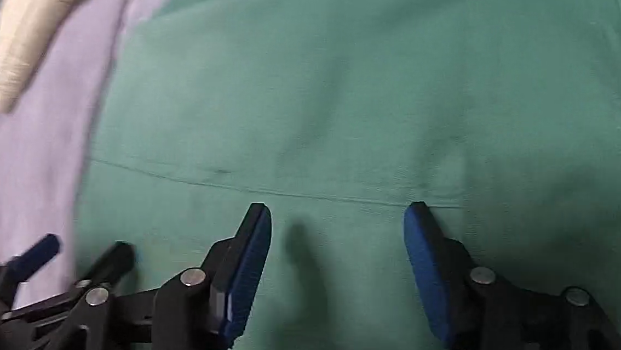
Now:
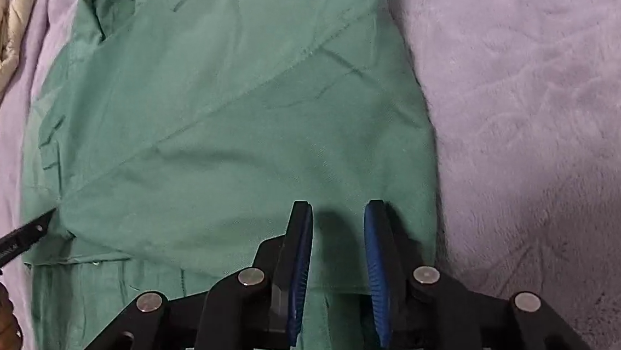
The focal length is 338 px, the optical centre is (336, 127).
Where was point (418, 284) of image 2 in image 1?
on the gripper
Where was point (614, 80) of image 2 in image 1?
out of view
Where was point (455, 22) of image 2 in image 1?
out of view
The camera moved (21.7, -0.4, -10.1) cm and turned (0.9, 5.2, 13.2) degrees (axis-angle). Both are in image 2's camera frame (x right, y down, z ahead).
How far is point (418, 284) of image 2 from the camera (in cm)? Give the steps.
Match in image 1: it moves with the camera, so can't triangulate
Depth: about 7.5 cm
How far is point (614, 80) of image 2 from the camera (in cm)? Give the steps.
Match in image 1: out of view, so can't triangulate
Depth: about 9.3 cm
